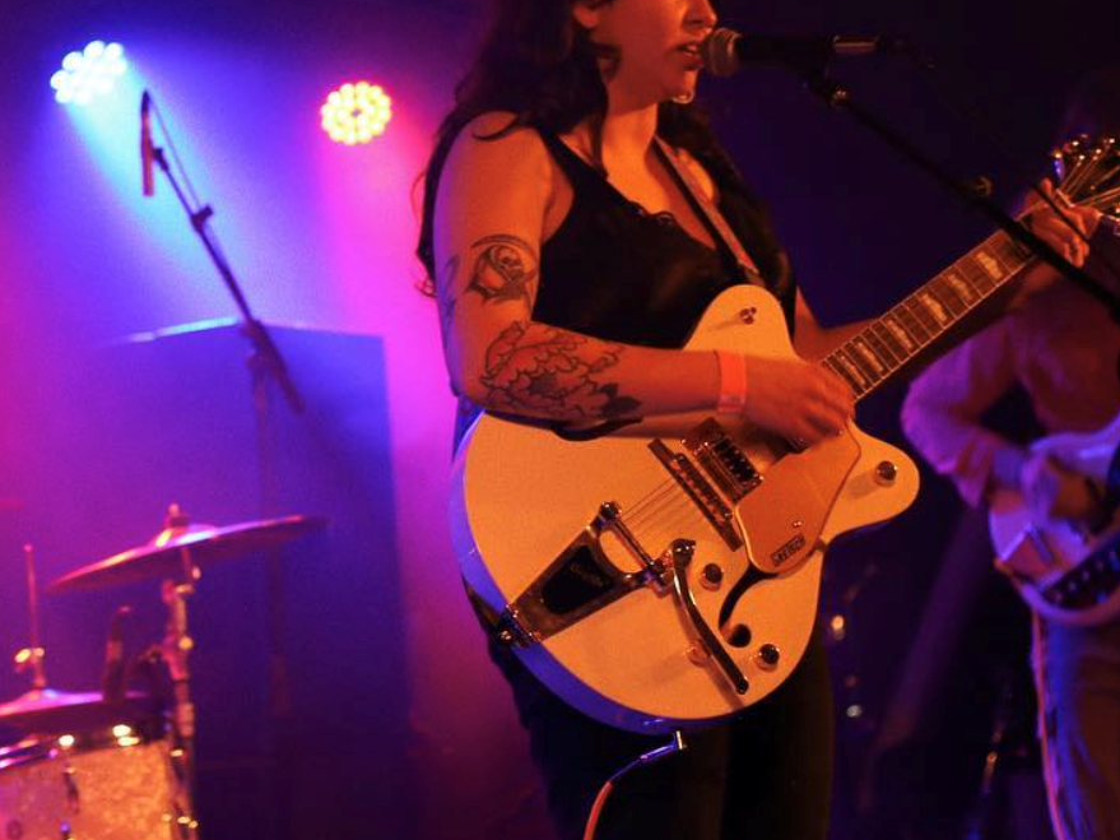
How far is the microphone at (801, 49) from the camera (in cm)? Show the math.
Opposite edges: (704, 48), (895, 48)
True span across the line of sight ≈ 28.3 cm
Span in pixels = 895 - 704 = 191 px
Focal length ≈ 1950 px
Depth = focal length * true span / span in pixels = 1950 * 28.3 / 191 = 288.9 cm
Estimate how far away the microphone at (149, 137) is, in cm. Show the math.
Opposite edges: (148, 91), (148, 197)
True span across the line of sight ≈ 30.7 cm
Span in pixels = 197 - 91 = 106 px
Depth = focal length * true span / span in pixels = 1950 * 30.7 / 106 = 564.8 cm
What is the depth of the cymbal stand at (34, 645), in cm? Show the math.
Opposite edges: (22, 545), (32, 693)
True span across the line of sight ≈ 39.2 cm
Span in pixels = sqrt((32 - 22)^2 + (693 - 545)^2) = 148 px
Depth = focal length * true span / span in pixels = 1950 * 39.2 / 148 = 516.5 cm
